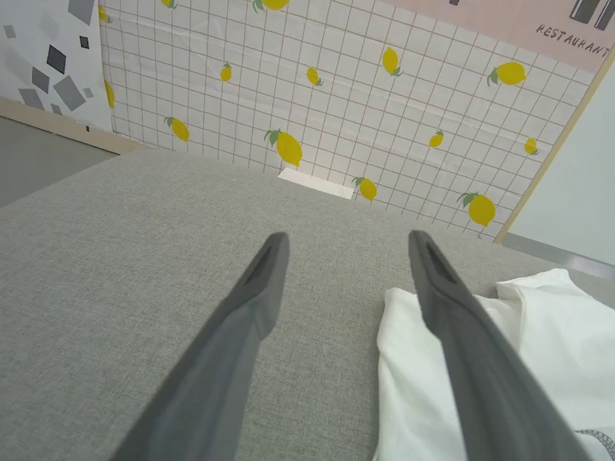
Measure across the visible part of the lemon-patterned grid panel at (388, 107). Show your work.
Real size ≈ 124.6 cm
Edge pixels: (101, 27), (547, 152)
Size in pixels = √((547 − 101)² + (152 − 27)²) = 463 px
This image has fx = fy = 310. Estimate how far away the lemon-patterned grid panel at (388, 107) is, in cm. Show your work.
Distance = focal length × real size ÷ size in pixels = 310 × 124.6 ÷ 463 = 83.4 cm
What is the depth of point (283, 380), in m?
0.192
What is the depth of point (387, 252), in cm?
33.2
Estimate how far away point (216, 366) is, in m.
0.064
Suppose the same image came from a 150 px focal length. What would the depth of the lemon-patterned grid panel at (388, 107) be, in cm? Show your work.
Distance = focal length × real size ÷ size in pixels = 150 × 124.6 ÷ 463 = 40.4 cm
